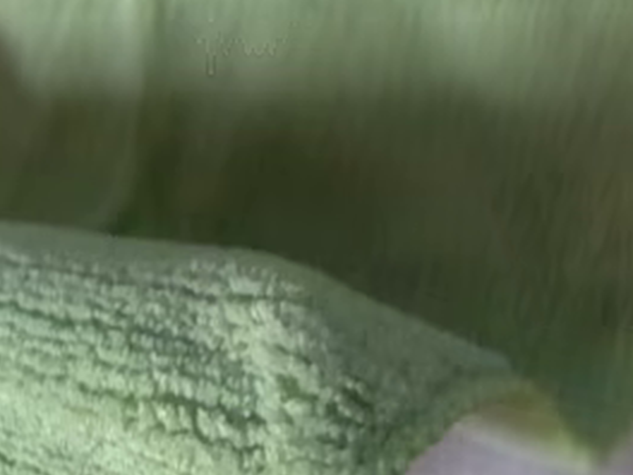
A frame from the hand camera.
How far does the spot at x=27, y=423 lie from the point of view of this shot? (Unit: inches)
That's 5.1in.
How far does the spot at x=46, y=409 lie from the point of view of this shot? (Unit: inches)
That's 4.9in.
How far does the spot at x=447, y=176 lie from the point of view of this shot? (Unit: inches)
That's 7.1in.
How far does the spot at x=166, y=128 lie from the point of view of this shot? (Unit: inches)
That's 9.3in.
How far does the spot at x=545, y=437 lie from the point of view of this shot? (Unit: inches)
That's 6.5in.
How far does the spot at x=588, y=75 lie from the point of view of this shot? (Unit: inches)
That's 6.4in.
